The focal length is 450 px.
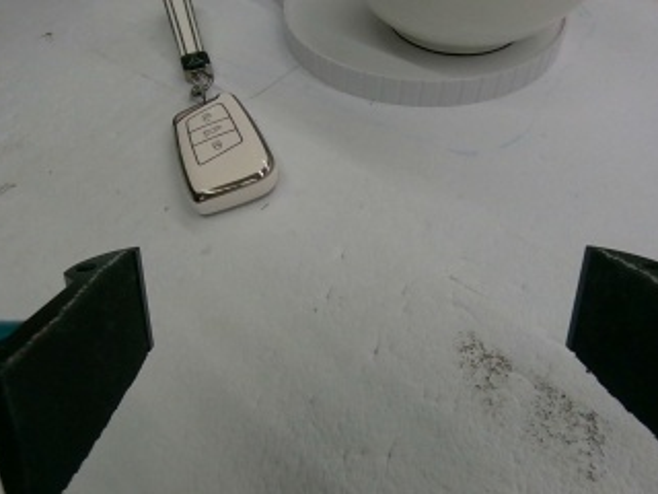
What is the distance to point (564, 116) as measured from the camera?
0.228 metres

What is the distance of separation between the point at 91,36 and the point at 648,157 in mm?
327

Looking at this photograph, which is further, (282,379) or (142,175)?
(142,175)

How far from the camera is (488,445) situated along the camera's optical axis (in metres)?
0.137

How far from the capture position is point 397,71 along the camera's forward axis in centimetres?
23.3

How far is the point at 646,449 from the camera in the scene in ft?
0.447

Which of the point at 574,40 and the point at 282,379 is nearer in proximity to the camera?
the point at 282,379

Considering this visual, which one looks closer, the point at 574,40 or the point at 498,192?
the point at 498,192

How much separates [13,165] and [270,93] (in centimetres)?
13.5

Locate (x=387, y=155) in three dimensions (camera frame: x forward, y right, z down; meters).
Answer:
(0.214, 0.028, -0.043)

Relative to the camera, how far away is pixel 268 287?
172 mm

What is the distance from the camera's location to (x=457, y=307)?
16.5 cm

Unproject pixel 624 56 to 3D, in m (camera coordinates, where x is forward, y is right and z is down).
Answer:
(0.258, 0.166, -0.108)

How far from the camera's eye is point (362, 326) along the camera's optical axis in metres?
0.161

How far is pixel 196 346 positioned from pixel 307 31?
0.627ft

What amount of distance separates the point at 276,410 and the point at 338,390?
0.021 metres

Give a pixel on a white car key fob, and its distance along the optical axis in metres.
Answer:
[221, 151], 0.194 metres

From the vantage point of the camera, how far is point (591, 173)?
20.4 centimetres
